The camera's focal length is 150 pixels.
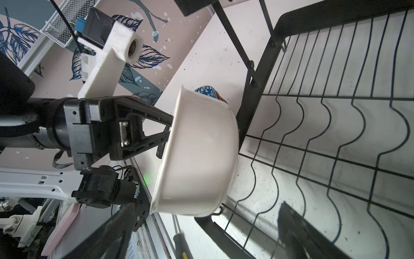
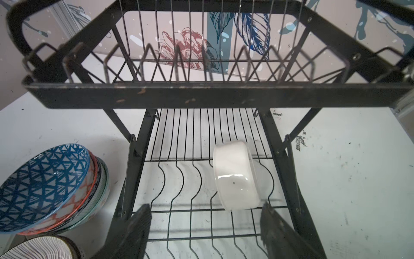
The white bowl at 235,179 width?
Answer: 2.3 in
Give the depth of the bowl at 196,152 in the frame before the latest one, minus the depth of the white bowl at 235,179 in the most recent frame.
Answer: -4.4 in
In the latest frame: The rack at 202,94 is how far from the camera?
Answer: 3.8 in
